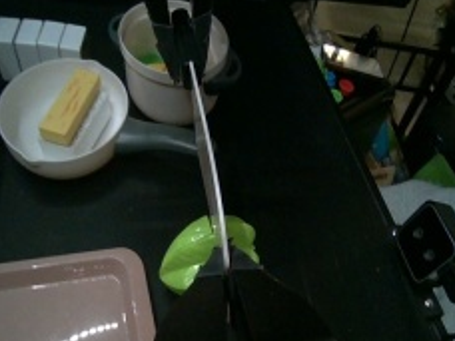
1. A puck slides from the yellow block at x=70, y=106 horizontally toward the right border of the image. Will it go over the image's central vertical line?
yes
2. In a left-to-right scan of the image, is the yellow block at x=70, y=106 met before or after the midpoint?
before
